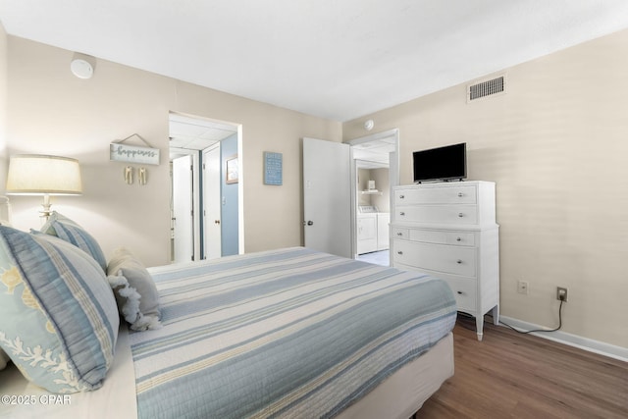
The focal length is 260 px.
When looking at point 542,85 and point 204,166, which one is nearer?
point 542,85

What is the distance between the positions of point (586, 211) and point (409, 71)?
1922 millimetres

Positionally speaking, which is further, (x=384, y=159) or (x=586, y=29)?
(x=384, y=159)

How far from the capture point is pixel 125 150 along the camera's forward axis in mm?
2379

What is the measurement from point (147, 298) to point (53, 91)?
7.44 feet

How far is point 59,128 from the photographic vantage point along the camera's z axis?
6.95 ft

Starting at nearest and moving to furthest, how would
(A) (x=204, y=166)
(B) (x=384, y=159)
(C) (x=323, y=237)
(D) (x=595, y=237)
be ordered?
1. (D) (x=595, y=237)
2. (C) (x=323, y=237)
3. (A) (x=204, y=166)
4. (B) (x=384, y=159)

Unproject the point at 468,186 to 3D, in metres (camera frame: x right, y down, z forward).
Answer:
(1.39, -0.20, 2.30)

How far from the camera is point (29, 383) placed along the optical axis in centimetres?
67

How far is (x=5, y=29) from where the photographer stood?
187 cm

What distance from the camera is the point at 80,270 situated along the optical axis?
29.7 inches

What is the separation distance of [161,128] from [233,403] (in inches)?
106

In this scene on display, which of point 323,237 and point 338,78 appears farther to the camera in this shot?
point 323,237

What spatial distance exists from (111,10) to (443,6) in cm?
220

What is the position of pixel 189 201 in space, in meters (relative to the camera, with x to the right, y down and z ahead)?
(-2.42, -0.15, 4.98)

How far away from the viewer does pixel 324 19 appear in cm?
180

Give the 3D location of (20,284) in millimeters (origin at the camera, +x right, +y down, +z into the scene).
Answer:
(-695, 176, 604)

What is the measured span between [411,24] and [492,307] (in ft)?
8.25

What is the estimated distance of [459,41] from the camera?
2057 mm

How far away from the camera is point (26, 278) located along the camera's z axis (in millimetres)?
612

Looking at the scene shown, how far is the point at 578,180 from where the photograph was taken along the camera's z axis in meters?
2.10

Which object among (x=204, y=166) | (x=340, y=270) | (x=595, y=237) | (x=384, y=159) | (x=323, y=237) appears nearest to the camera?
(x=340, y=270)

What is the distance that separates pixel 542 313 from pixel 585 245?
679 millimetres
